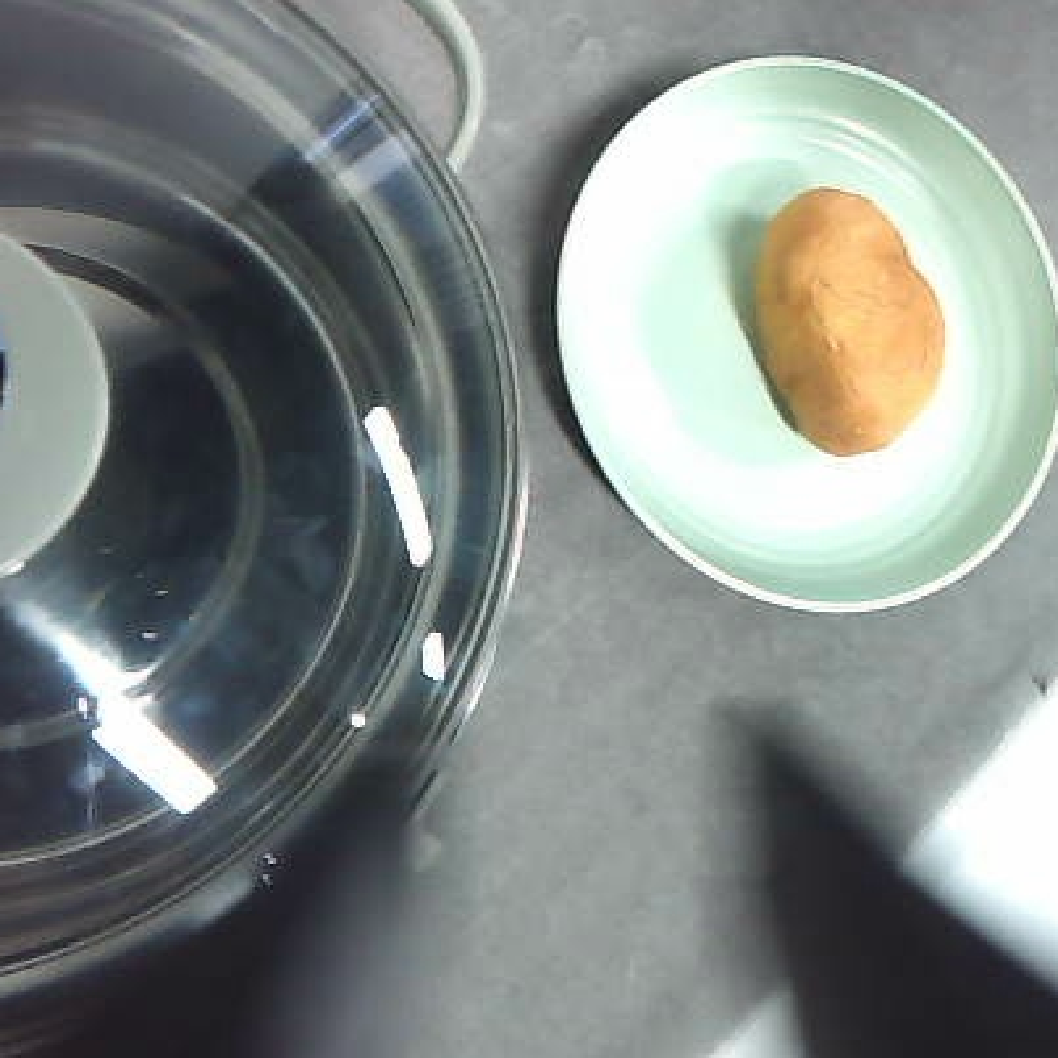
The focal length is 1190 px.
Prompt: Which one is the better candidate to be covered up by placing the other over it, the plate seen at (804,529) or the potato?
Response: The potato.

Prompt: If this photo were mirrored horizontally, which would appear on the right, the potato or the lid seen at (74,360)?
Response: The lid.

Prompt: With only the camera's flash lighting them and equally reflective surfaces, which should I tell someone will look brighter, the potato or the lid?
Response: The lid.

Prompt: As a shutter curtain closes across the frame starting from the left, which is hidden last, the lid or the potato?
Response: The potato.

Prompt: Would the plate seen at (804,529) mostly fit inside a crop of the image's right half?
Response: Yes.

